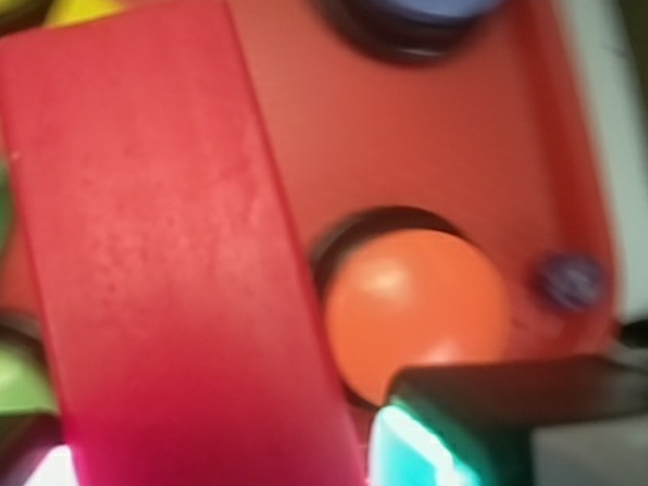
**please estimate depth for pixel (500, 16)
a. 0.145 metres
b. 0.246 metres
c. 0.086 metres
d. 0.416 metres**
b

**Pixel (401, 41) is how far from the camera?
a. 0.218 metres
b. 0.417 metres**
a

**Is the camera more than 0.67 metres away from pixel (639, 173)?
a. Yes
b. No**
b

**For the log: distance between pixel (312, 92) and pixel (401, 41)?
a. 0.040 metres
b. 0.024 metres**
a

